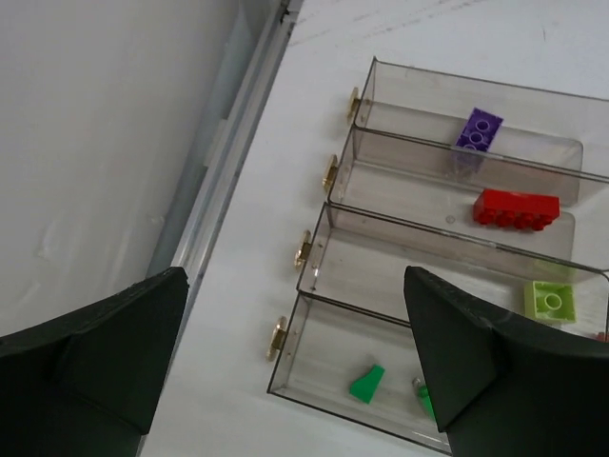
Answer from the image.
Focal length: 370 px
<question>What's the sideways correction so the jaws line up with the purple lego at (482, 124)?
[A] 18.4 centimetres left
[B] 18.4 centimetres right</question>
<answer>B</answer>
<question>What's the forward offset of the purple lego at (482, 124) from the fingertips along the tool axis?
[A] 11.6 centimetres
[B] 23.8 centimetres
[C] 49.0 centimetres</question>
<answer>B</answer>
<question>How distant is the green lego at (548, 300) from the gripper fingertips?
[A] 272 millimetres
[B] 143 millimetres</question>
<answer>A</answer>
